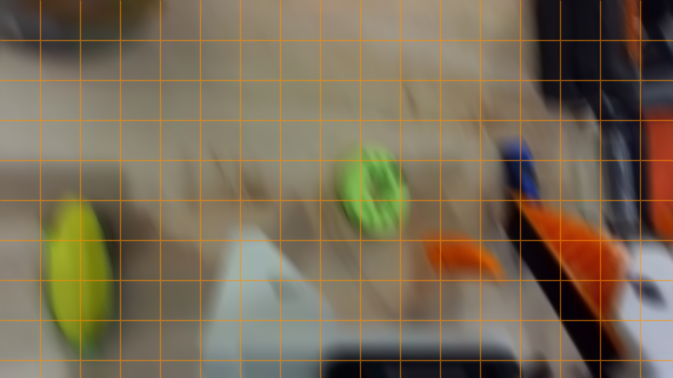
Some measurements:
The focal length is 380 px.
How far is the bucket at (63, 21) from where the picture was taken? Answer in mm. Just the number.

202

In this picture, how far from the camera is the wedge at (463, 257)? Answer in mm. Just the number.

456

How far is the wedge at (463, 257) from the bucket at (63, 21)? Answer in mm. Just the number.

425

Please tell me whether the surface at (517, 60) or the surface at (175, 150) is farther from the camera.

surface at (517, 60)

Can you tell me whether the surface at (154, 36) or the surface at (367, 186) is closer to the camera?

surface at (154, 36)

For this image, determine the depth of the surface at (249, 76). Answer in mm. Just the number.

352

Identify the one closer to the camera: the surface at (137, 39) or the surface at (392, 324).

surface at (137, 39)

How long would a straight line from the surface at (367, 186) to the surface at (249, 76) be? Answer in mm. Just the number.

163

